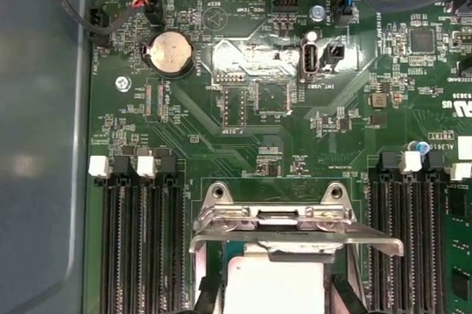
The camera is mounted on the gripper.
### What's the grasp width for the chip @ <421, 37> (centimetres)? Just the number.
1.2

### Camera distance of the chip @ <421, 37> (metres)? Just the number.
0.169

